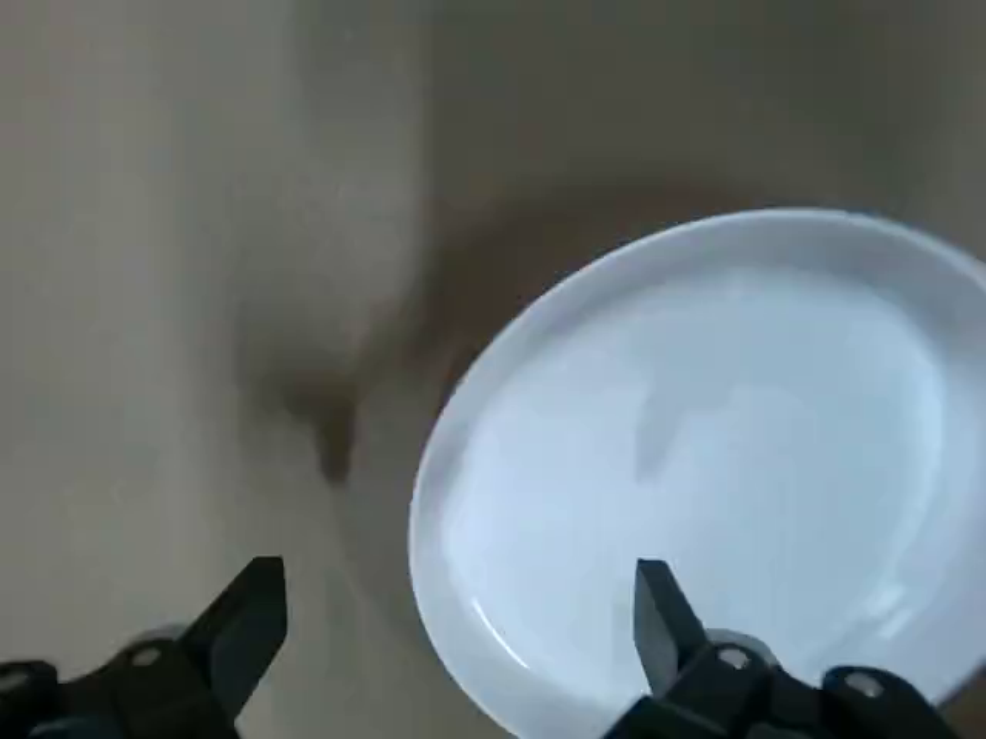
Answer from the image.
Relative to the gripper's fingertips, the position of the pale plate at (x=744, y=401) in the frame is higher.
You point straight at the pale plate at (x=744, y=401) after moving 8.1 centimetres to the right and 4.1 centimetres up.
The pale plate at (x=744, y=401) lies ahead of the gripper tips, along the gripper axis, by 2.7 centimetres.
